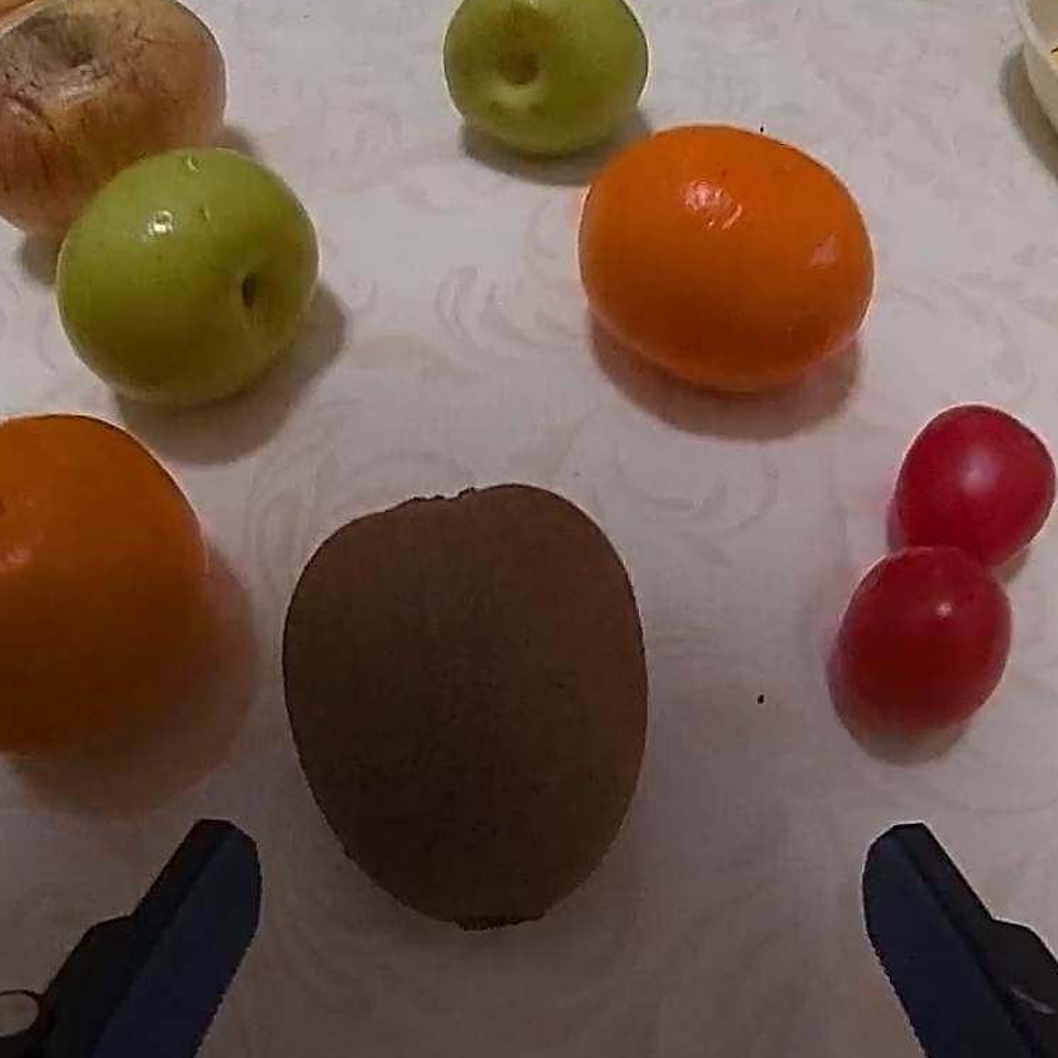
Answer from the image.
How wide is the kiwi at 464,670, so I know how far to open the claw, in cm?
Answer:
4.9 cm
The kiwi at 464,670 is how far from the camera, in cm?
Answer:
10.6 cm
